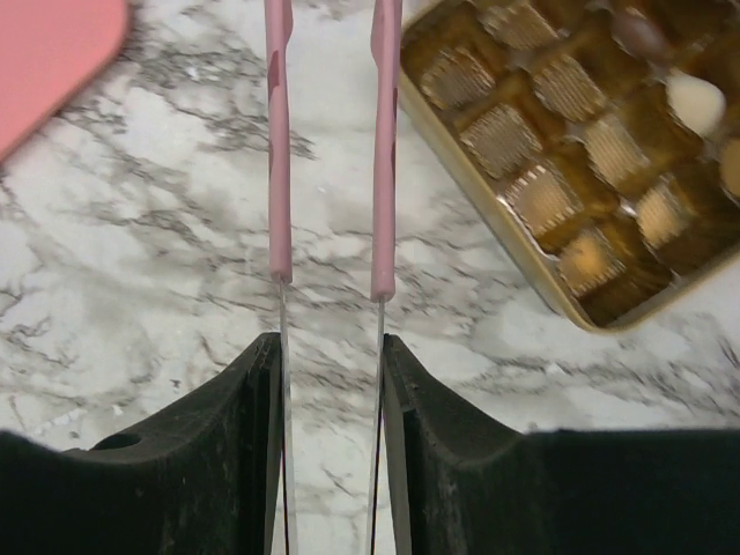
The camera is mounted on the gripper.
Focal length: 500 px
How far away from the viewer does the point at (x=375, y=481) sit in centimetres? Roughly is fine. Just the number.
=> 31
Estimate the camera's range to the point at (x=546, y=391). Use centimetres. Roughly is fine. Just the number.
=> 30
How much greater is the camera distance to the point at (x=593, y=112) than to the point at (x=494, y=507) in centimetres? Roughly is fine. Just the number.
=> 24
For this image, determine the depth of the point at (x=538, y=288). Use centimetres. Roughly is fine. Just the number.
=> 29
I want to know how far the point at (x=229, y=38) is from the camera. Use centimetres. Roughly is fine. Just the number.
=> 30
